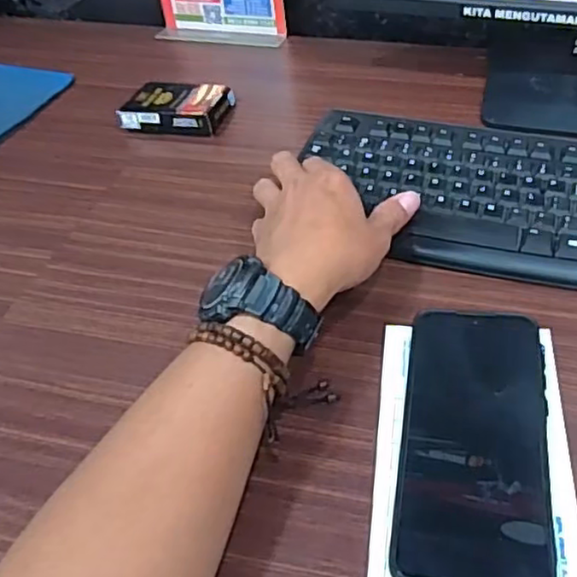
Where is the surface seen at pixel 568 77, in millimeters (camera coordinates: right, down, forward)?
(268, -203, 555)

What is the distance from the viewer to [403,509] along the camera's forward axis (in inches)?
13.25

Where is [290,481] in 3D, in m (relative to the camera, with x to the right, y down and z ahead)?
(0.005, 0.103, 0.374)

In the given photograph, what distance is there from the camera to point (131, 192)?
0.564m

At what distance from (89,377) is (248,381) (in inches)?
6.14

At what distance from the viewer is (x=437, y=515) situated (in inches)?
13.02

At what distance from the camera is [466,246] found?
17.44 inches

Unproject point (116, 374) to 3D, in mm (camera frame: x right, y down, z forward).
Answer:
(-105, 51, 447)

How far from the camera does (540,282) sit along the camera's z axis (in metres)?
0.432

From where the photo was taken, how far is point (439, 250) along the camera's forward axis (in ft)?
1.461

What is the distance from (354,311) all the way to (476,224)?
110 mm

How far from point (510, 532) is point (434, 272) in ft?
0.619

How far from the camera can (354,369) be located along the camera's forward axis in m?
0.411

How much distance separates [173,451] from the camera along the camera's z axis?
0.315 metres

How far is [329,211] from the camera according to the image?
397mm
